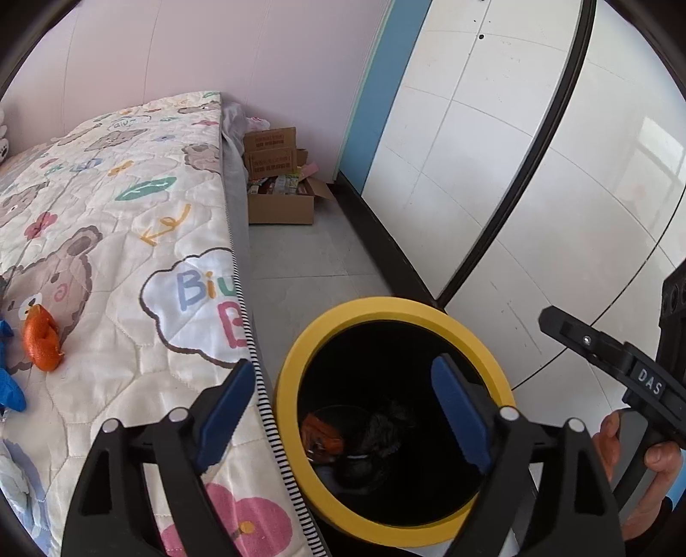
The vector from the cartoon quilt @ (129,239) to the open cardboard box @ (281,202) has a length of 110.5 centimeters.
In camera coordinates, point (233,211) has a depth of 36.9 centimeters.
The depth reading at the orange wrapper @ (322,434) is 37.0 centimeters.
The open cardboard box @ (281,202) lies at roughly 126.1 centimeters from the camera.
